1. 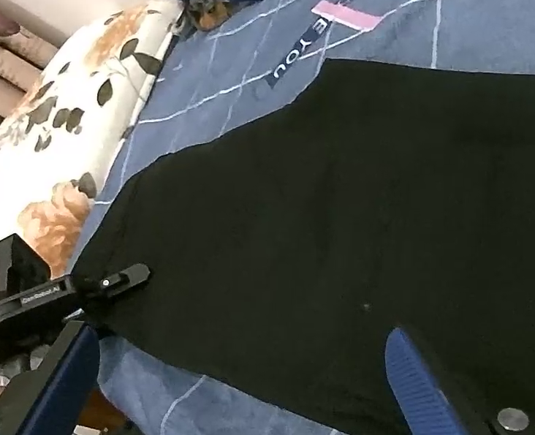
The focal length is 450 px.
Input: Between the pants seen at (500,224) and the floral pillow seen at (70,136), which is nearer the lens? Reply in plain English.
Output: I'd say the pants.
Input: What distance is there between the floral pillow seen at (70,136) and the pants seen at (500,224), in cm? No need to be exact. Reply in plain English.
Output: My estimate is 75 cm.
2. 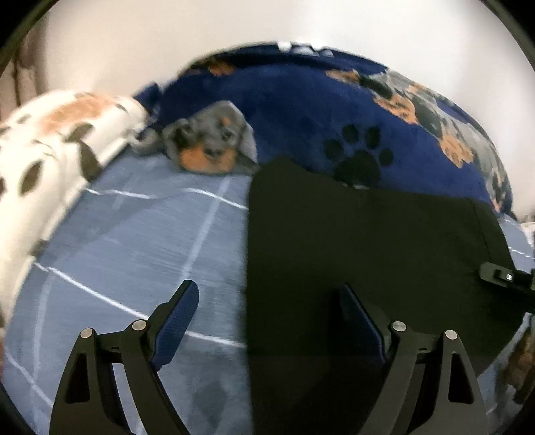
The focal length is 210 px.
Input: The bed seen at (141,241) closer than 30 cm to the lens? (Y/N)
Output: Y
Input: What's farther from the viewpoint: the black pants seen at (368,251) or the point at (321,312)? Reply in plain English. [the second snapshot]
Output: The black pants seen at (368,251) sits farther back.
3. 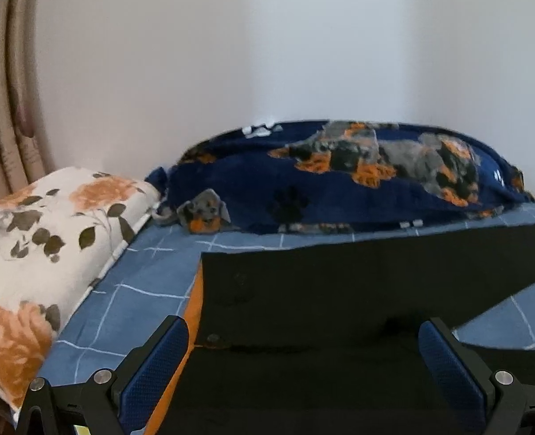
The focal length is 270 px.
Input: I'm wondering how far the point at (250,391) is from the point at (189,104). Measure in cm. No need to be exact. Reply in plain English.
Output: Estimated: 61 cm.
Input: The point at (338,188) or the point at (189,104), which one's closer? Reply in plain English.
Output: Closer: the point at (338,188)
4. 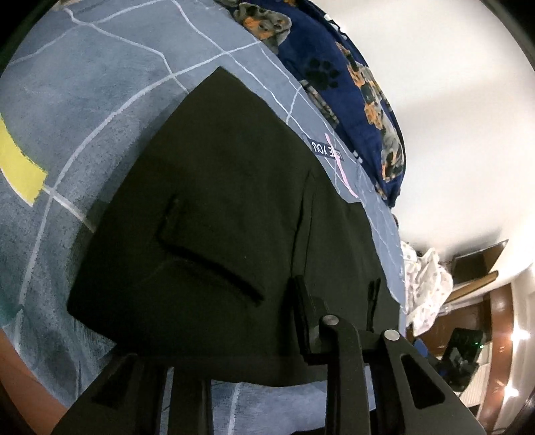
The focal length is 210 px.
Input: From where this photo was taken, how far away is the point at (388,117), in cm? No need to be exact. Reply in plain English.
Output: About 47 cm from the camera.
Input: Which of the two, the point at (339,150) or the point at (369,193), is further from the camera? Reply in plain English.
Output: That would be the point at (369,193).
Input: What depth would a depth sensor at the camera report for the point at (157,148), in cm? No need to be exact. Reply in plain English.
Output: Looks like 7 cm.
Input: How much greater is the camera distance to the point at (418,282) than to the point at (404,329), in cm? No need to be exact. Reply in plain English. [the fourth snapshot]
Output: The point at (418,282) is 41 cm farther back.
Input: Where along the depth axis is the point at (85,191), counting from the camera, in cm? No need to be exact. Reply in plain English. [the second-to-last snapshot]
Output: Somewhere near 56 cm.
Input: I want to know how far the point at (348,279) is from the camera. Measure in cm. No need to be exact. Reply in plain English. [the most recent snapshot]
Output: About 21 cm from the camera.
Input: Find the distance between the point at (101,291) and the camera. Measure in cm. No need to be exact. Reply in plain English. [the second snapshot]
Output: Maybe 12 cm.
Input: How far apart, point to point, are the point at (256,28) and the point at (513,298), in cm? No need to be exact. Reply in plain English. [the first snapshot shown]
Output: 48 cm
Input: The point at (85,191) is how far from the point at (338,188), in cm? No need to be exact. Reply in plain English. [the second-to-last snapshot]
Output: Roughly 58 cm.
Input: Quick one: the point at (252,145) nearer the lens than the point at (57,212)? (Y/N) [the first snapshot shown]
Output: Y
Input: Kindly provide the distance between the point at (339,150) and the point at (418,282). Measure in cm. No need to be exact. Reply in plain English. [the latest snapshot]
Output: roughly 117 cm
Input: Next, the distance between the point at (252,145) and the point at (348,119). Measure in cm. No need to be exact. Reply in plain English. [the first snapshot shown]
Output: Roughly 10 cm.
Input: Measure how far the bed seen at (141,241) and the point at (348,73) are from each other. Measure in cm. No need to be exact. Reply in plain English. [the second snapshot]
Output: Around 30 cm, point to point.
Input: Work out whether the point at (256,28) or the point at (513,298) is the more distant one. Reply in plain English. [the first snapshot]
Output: the point at (256,28)
